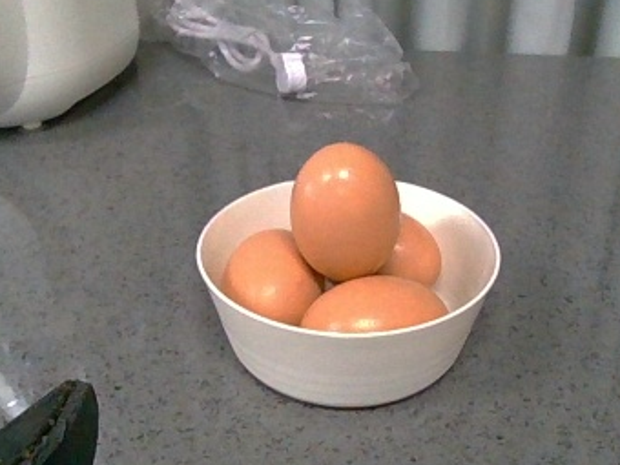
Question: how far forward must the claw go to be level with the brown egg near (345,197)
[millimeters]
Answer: 161 millimeters

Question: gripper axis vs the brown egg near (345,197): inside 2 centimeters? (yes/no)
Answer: no

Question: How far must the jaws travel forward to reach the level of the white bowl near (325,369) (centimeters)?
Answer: 12.1 centimeters

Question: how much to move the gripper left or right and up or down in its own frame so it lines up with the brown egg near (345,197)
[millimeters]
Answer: right 1 millimeter; down 48 millimeters

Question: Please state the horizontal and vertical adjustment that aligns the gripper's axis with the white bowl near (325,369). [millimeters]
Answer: left 7 millimeters; down 95 millimeters

